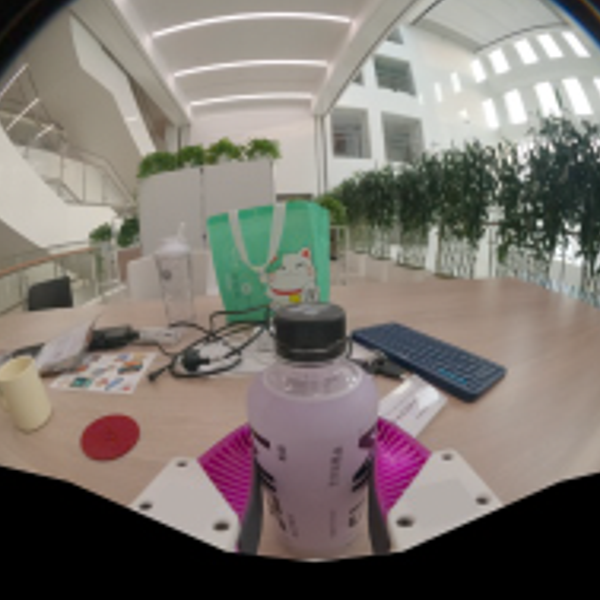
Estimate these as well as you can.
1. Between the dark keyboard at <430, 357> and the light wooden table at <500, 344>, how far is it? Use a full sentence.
In the real scene, the light wooden table at <500, 344> and the dark keyboard at <430, 357> are separated by 187 mm, point to point.
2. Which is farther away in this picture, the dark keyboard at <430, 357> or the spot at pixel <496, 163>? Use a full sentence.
As for the dark keyboard at <430, 357> and the spot at pixel <496, 163>, the farther away is the spot at pixel <496, 163>.
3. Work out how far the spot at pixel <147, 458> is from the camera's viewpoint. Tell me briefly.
The depth of the spot at pixel <147, 458> is 218 mm.
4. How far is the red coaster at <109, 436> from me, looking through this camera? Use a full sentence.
The camera sees the red coaster at <109, 436> at a depth of 238 mm.
